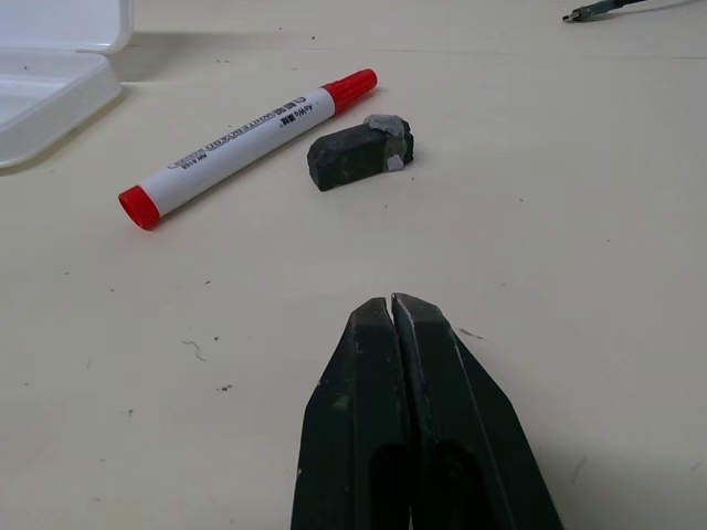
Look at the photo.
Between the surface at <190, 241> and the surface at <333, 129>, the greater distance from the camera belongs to the surface at <333, 129>.
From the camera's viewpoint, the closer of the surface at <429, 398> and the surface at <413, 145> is the surface at <429, 398>.
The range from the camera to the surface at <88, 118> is 8.1 inches.
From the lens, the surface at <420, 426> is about 2.5 inches away.
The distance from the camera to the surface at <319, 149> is 6.1 inches.
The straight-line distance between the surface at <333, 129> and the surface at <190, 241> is 3.2 inches.
